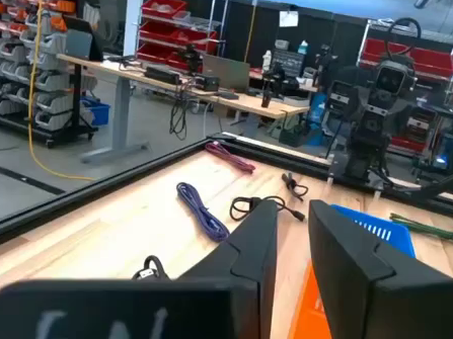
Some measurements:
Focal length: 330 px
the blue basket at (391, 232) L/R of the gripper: Right.
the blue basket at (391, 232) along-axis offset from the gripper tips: 31.6 centimeters.
